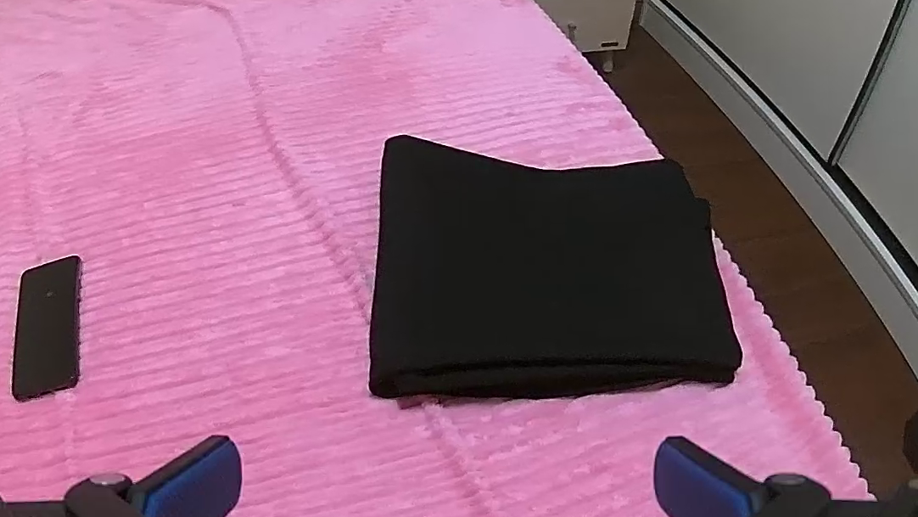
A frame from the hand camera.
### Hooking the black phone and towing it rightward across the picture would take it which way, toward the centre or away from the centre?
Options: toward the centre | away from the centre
toward the centre

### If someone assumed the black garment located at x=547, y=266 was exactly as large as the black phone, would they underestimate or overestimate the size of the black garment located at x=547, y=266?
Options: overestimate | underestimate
underestimate

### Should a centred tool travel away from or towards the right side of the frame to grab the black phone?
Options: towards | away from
away from

